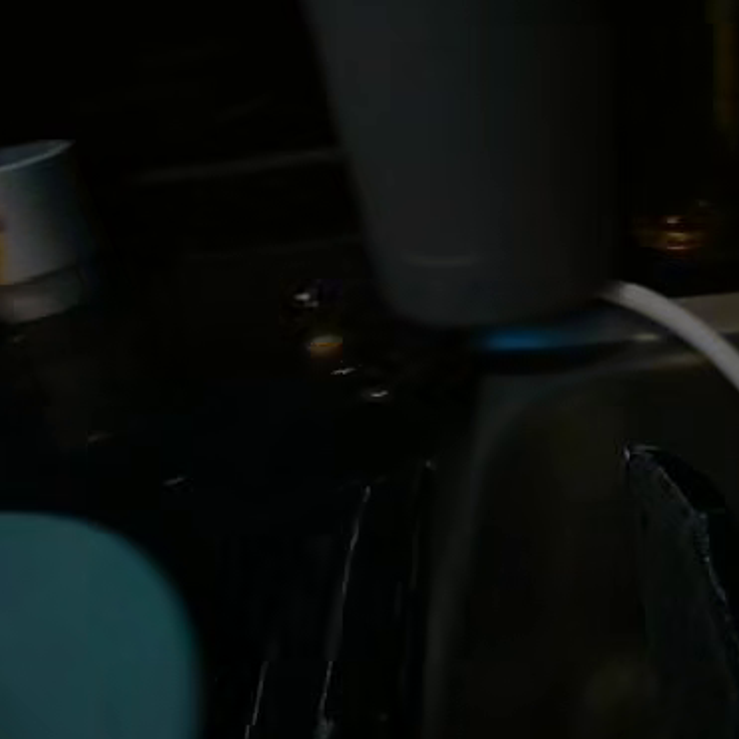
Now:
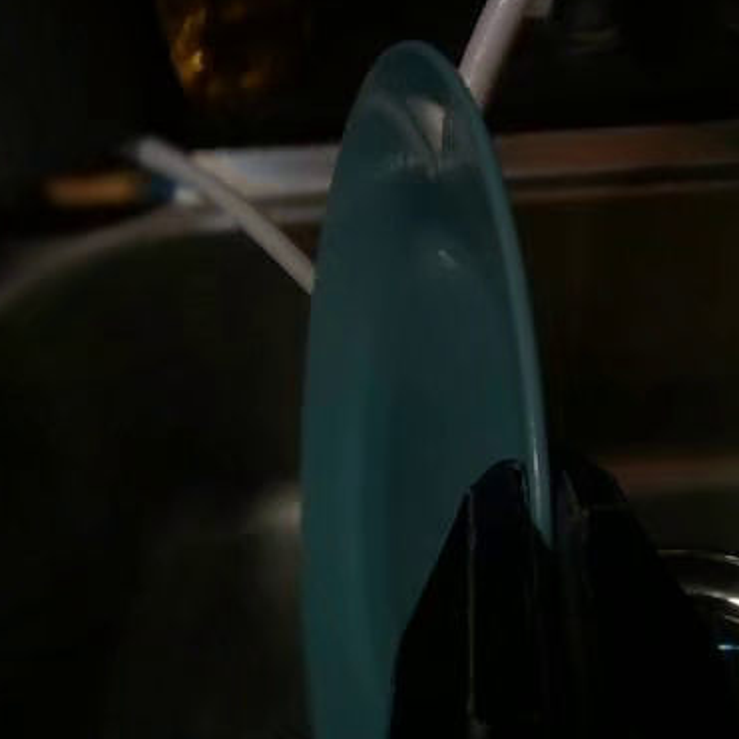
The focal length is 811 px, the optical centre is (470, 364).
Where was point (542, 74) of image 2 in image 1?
out of view
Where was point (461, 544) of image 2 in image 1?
on the gripper
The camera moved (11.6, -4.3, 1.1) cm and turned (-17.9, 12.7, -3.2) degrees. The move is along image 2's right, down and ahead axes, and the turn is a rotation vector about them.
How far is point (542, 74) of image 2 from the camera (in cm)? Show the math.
In image 1: out of view, so can't triangulate
Estimated depth ~ 33.2 cm
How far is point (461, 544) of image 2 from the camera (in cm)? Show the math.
In image 1: it moves with the camera, so can't triangulate
Estimated depth ~ 8.3 cm
